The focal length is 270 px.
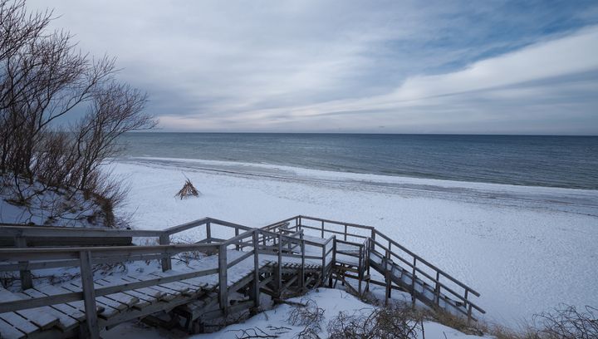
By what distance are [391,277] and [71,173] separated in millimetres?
11350

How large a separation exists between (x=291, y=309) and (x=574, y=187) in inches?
1493

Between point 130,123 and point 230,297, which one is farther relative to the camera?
point 130,123

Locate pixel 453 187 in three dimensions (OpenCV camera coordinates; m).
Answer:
(16.40, 1.90, 28.56)

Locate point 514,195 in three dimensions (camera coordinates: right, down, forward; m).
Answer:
(20.23, 2.46, 25.19)

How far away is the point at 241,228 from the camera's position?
653cm

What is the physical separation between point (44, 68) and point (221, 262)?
6505 mm

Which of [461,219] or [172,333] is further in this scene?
[461,219]

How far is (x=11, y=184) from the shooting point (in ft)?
22.0

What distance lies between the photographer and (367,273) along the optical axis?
33.5 feet

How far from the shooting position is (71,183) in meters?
8.50

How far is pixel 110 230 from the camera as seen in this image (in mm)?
4055

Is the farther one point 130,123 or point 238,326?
point 130,123

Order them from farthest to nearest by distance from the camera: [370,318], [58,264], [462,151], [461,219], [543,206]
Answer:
[462,151] → [543,206] → [461,219] → [370,318] → [58,264]

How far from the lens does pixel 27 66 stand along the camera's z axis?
6.07 m

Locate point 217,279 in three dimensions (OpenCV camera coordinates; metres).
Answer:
(-1.54, 2.08, 5.07)

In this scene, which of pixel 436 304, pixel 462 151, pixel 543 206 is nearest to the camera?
pixel 436 304

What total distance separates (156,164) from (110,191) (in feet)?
117

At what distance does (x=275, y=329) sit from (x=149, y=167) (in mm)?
38843

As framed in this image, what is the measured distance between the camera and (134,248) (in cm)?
339

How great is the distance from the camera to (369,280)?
32.7 feet

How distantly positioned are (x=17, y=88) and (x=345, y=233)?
11063 mm

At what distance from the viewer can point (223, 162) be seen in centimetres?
4684
